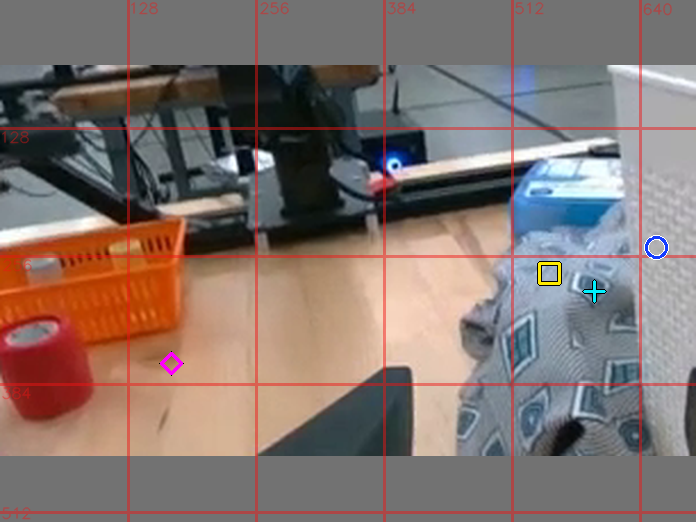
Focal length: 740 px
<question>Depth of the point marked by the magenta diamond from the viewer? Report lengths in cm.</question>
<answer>55.1 cm</answer>
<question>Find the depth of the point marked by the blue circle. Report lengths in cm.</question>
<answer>19.7 cm</answer>
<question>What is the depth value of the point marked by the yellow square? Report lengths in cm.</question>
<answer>27.8 cm</answer>
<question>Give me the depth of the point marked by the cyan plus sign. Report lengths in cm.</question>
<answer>25.8 cm</answer>
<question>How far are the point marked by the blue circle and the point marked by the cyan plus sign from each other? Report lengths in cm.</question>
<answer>6.3 cm</answer>
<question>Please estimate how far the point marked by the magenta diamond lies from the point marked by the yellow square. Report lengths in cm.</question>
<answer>34.4 cm</answer>
